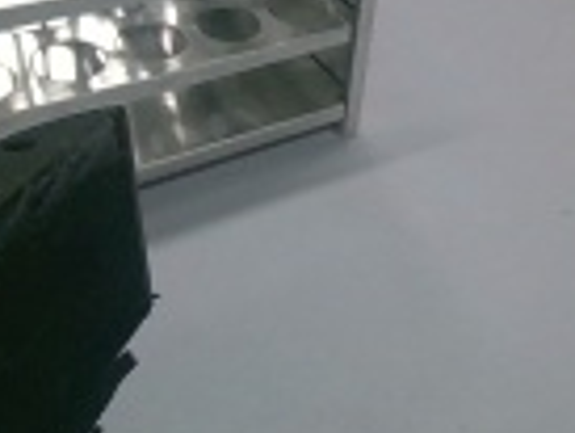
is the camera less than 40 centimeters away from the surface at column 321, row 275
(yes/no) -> Yes.
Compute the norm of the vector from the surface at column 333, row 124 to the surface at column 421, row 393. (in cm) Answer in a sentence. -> Measured point to point, the surface at column 333, row 124 and the surface at column 421, row 393 are 10.5 centimeters apart.
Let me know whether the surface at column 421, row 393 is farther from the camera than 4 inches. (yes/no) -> Yes.
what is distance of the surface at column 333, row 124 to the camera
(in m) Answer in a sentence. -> From the viewpoint of this photo, the surface at column 333, row 124 is 0.308 meters away.
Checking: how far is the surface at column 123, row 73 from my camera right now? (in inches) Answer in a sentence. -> The camera is separated from the surface at column 123, row 73 by 10.0 inches.
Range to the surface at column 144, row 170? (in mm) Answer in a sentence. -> The surface at column 144, row 170 lies at roughly 279 millimeters from the camera.
